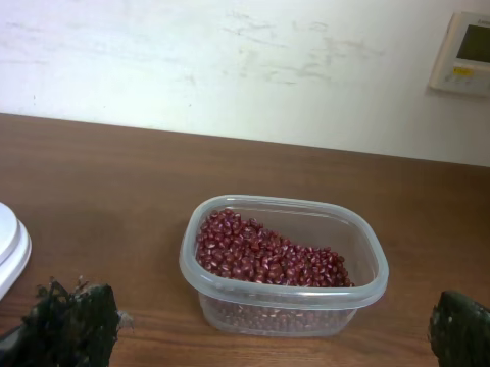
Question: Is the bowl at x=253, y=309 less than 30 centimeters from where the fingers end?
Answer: yep

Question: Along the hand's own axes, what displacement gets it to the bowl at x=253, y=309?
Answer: left 2.0 centimeters, down 11.8 centimeters, forward 11.4 centimeters

